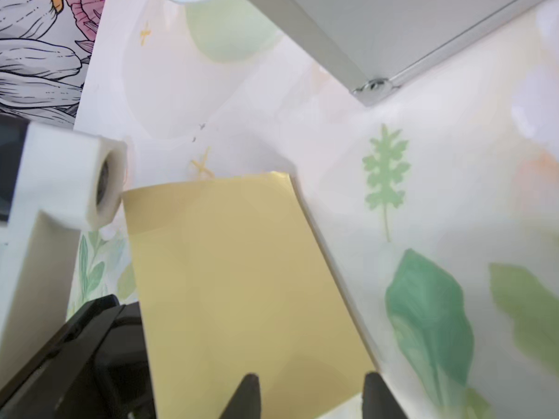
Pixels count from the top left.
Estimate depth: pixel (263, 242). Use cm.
I'd say 14.4 centimetres.
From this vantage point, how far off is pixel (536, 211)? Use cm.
Estimated at 9.7 centimetres.
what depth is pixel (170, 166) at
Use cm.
The depth is 26.3 centimetres.
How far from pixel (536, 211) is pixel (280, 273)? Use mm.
Roughly 100 millimetres.
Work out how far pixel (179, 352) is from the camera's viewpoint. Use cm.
About 11.0 centimetres from the camera.
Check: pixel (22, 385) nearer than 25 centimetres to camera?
Yes
